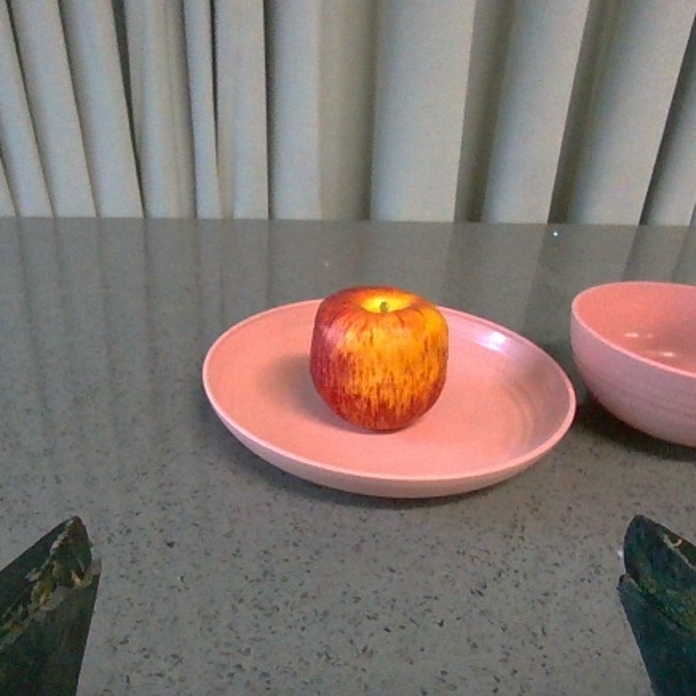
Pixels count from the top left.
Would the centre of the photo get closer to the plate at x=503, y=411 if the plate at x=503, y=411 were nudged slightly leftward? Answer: yes
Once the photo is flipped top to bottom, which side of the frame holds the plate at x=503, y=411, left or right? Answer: right
